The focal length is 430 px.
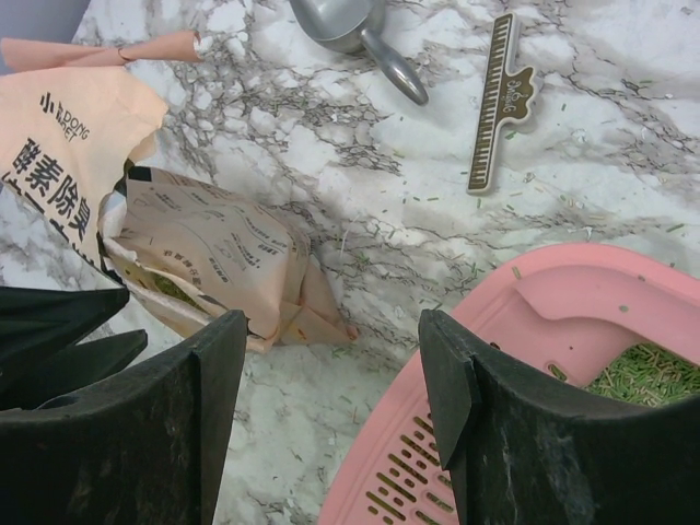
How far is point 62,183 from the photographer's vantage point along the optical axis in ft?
0.850

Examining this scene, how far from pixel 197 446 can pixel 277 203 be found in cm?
33.5

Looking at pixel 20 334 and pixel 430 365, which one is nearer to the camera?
pixel 430 365

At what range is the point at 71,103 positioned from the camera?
258mm

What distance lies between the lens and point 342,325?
36.0 cm

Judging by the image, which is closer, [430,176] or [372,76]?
[430,176]

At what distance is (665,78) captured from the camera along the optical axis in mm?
298

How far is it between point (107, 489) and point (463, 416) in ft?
0.227

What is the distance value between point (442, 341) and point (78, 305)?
8.64 inches

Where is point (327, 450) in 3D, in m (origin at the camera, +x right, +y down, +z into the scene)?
(-0.021, 0.156, 0.361)

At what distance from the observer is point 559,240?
312mm

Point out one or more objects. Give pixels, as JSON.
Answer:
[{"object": "scoop", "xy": [350, 26]}, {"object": "torn bag strip", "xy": [98, 49]}]

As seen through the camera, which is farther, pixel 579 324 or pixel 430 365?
pixel 579 324

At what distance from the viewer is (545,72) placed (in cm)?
33.2

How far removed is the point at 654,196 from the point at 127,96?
1.114 ft

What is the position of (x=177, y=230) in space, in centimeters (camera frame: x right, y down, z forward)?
(-10.6, -2.1, 26.0)

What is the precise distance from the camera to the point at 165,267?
0.235 meters

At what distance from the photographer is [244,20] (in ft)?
1.539
